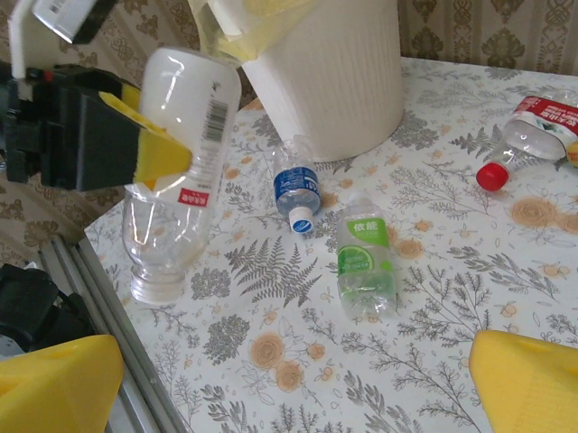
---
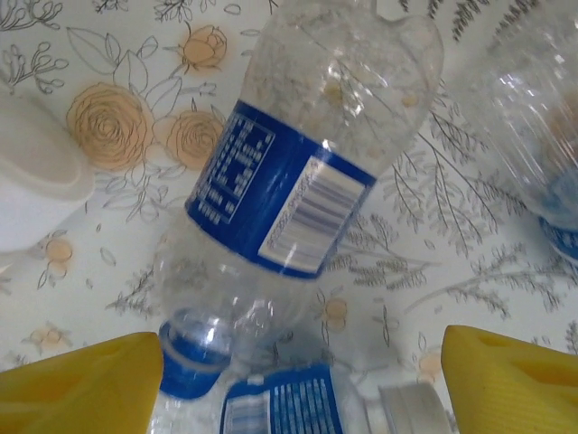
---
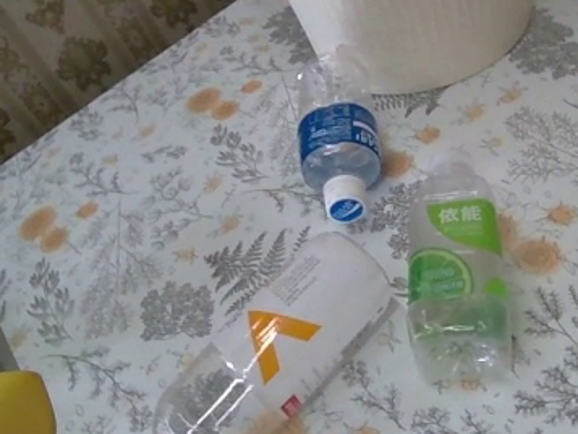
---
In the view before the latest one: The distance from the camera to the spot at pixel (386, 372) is 0.181 m.
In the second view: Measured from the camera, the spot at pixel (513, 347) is 0.077 m away.
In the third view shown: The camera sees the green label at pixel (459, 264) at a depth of 0.361 m.
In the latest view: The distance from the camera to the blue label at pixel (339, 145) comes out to 0.464 m.
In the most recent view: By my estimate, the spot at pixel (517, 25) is 0.537 m from the camera.
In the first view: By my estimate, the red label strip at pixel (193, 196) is 0.252 m from the camera.
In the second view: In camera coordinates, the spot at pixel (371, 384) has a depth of 0.182 m.
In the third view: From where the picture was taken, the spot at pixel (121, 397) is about 0.470 m away.
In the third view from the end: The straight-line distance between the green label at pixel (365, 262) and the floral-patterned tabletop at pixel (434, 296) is 0.085 m.
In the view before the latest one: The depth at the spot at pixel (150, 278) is 0.173 m.
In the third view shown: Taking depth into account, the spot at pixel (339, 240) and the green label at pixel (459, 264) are 0.076 m apart.
